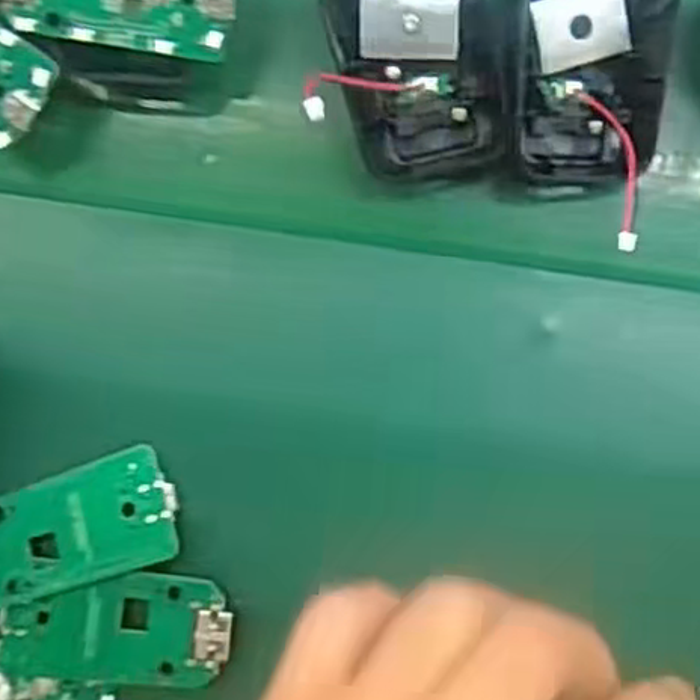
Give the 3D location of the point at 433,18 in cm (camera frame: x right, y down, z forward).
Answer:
(2.4, -9.4, 27.6)

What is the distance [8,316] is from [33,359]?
0.63 inches

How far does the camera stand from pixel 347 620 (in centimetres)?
24.6

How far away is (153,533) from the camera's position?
0.940 feet

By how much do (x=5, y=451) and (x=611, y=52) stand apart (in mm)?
216

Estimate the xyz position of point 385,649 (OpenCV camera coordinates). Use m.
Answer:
(0.008, 0.069, 0.237)

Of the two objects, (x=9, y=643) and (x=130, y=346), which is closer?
(x=9, y=643)

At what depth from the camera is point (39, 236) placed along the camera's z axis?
30.9cm

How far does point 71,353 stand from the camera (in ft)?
1.051

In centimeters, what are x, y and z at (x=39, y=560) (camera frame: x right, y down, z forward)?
(-8.6, 5.8, 29.1)

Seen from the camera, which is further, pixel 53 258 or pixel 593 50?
pixel 53 258

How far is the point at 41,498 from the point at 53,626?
0.116 ft

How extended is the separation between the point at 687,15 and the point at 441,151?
0.084 meters

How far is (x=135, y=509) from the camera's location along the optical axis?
0.287 metres

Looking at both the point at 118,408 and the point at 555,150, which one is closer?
the point at 555,150

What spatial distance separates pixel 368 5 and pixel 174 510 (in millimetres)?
152

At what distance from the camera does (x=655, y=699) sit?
248 millimetres

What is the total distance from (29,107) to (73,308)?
0.066 metres

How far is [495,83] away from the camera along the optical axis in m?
0.277

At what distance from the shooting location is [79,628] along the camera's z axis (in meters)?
0.290

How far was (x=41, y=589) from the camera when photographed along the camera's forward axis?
291 mm
